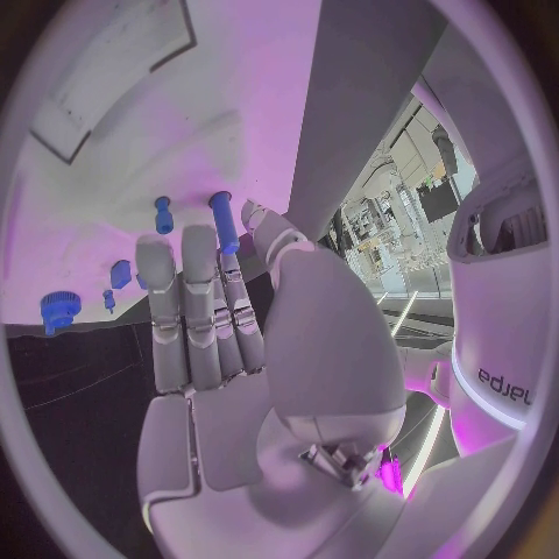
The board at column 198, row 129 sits 7.2 centimeters from the camera.
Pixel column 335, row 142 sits 14.6 centimeters from the camera.
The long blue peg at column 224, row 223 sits 12.0 centimeters from the camera.
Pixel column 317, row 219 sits 37.3 centimeters from the camera.
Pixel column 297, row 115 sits 9.8 centimeters from the camera.
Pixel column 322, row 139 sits 13.4 centimeters from the camera.
